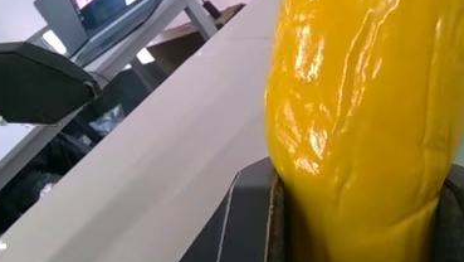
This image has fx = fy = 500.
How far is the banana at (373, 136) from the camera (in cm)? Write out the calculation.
Real size: about 2.9 cm
Opposite edges: (265, 121), (457, 148)
Size in pixels = sqrt((457 - 265)^2 + (148 - 121)^2) = 194 px
Distance from the camera = focal length * real size / size in pixels = 500 * 2.9 / 194 = 7.5 cm
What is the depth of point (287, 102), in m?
0.07
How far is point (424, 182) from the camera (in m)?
0.07
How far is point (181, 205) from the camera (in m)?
0.40
